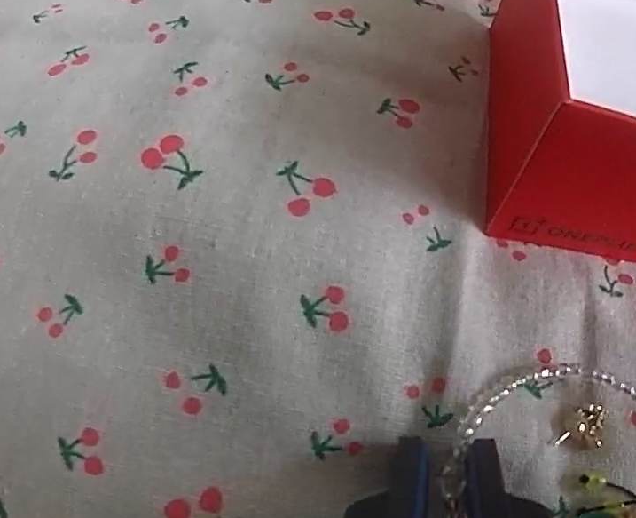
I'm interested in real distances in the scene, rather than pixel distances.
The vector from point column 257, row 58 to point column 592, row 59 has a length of 0.097 m.
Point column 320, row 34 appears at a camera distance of 0.167 m.
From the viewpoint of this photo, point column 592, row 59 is 0.131 m away.
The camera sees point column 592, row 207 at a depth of 0.122 m.
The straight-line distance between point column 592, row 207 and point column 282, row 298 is 0.078 m.
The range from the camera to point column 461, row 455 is 0.113 m.
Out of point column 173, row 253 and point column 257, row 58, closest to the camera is point column 173, row 253.
